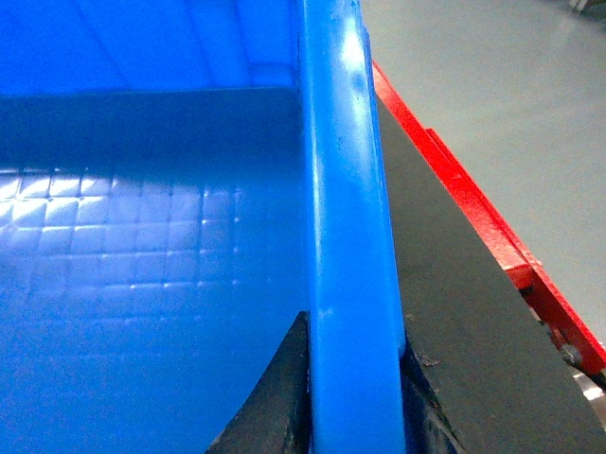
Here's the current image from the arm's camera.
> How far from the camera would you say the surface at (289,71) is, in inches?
Roughly 9.7 inches.
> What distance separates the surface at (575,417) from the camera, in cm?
About 26.7 centimeters from the camera.
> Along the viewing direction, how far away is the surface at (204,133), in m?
Roughly 0.266 meters.
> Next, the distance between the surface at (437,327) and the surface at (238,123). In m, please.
That's roughly 0.223 meters.
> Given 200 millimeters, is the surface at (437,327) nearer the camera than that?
No.
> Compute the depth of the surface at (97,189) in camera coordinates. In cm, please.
Roughly 25.6 centimeters from the viewpoint.
